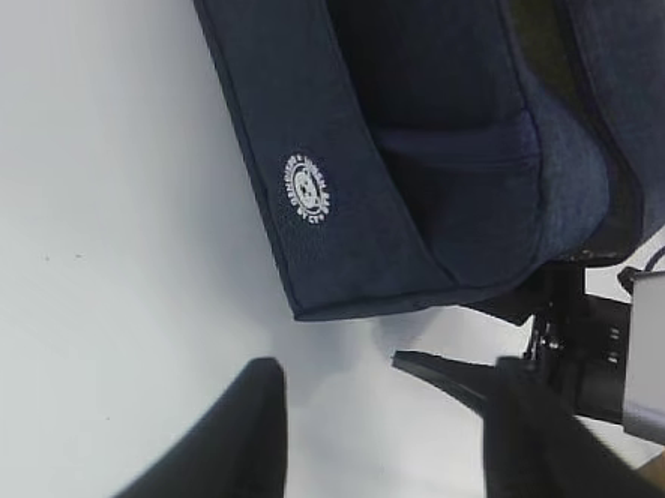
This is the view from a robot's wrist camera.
the spot at (517, 422) depth: 3.8 inches
the spot at (509, 410) depth from viewpoint: 4.0 inches
the spot at (596, 477) / the spot at (296, 485) distance: 11.0 inches
